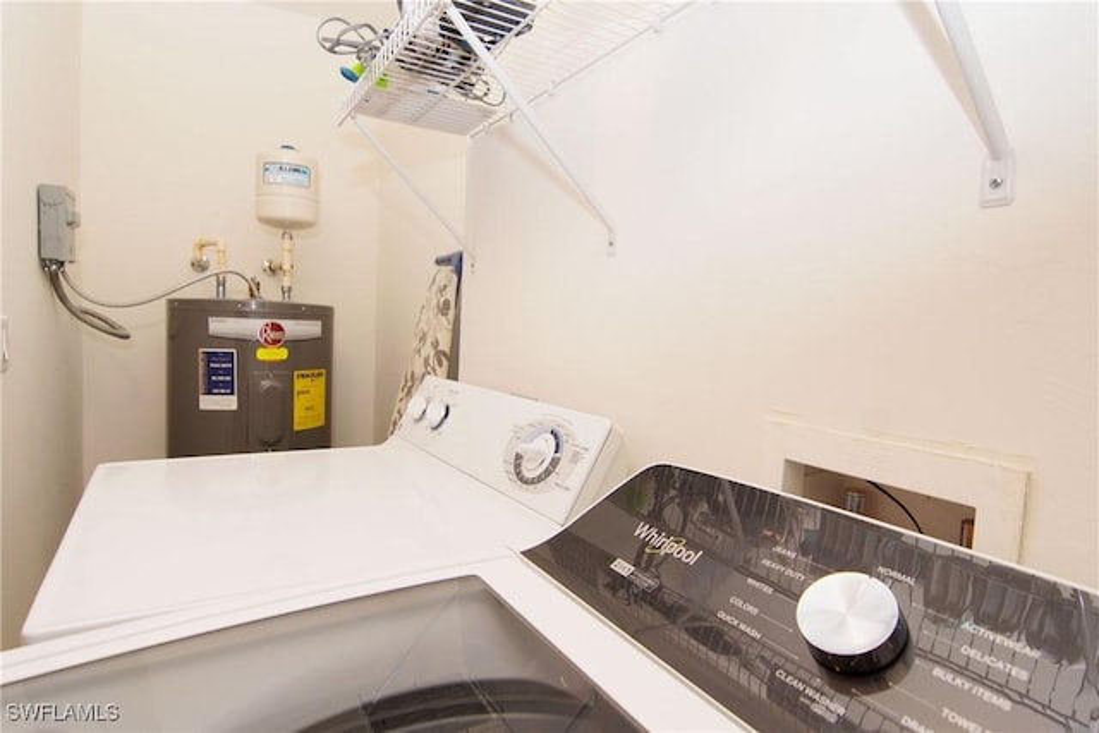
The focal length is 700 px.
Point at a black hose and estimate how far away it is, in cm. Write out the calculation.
Position in the image: (83, 311)
Opposite edges: (47, 272), (124, 339)
Size in the image = √((124 - 47)² + (339 - 272)²) = 102 px
Real size ≈ 26.3 cm
Depth = focal length × real size / size in the image = 700 × 26.3 / 102 = 180.5 cm
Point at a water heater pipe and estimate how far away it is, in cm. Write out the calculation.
Position in the image: (287, 265)
Opposite edges: (287, 229), (287, 301)
Size in the image = 301 - 229 = 72 px
Real size ≈ 20.5 cm
Depth = focal length × real size / size in the image = 700 × 20.5 / 72 = 199.3 cm
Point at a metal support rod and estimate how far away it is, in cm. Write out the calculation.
Position in the image: (407, 179)
Opposite edges: (352, 115), (464, 248)
Size in the image = √((464 - 352)² + (248 - 115)²) = 174 px
Real size ≈ 36.4 cm
Depth = focal length × real size / size in the image = 700 × 36.4 / 174 = 146.4 cm
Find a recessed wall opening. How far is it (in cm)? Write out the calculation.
Position in the image: (905, 478)
Opposite edges: (768, 447), (1022, 512)
Size in the image = √((1022 - 768)² + (512 - 447)²) = 262 px
Real size ≈ 27.5 cm
Depth = focal length × real size / size in the image = 700 × 27.5 / 262 = 73.5 cm
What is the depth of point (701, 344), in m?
0.920
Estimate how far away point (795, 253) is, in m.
0.822
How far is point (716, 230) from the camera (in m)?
0.909
